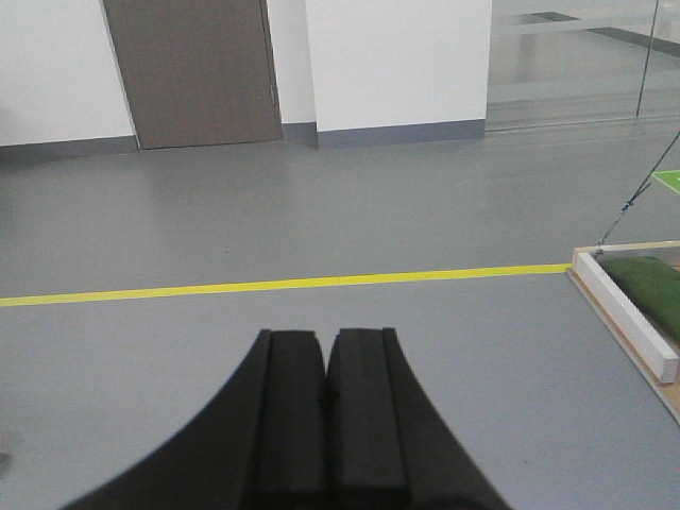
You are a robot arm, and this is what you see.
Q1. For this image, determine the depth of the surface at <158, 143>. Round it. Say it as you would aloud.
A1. Eleven feet

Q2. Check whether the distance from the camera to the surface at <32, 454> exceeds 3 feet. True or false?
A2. True

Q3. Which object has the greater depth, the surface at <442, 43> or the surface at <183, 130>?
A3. The surface at <183, 130>

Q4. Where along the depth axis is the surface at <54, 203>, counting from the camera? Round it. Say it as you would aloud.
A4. Nine feet

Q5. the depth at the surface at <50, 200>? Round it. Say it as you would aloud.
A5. Nine feet

